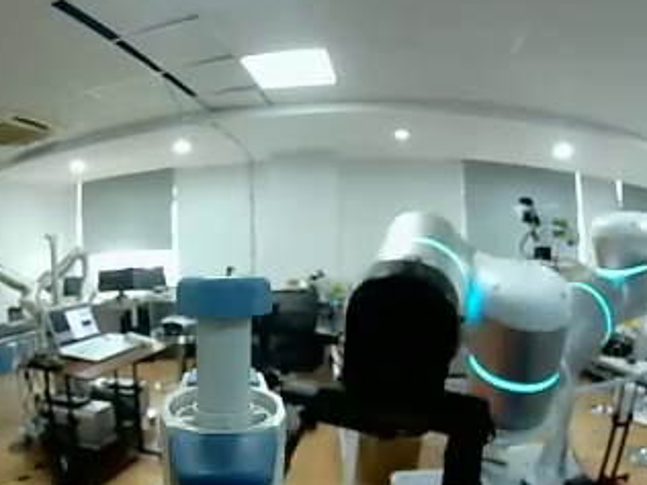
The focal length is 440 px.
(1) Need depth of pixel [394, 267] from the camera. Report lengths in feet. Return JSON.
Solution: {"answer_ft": 0.8}
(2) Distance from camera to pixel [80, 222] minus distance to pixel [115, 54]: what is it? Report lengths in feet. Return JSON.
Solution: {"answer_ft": 10.5}
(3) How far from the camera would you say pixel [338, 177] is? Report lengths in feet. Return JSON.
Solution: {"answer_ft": 17.6}
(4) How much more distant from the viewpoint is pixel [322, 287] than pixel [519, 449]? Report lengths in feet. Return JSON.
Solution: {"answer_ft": 6.0}
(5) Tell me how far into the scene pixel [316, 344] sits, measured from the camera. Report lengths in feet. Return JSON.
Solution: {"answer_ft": 10.5}
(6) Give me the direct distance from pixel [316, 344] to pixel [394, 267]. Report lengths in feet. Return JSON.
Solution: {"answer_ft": 10.0}
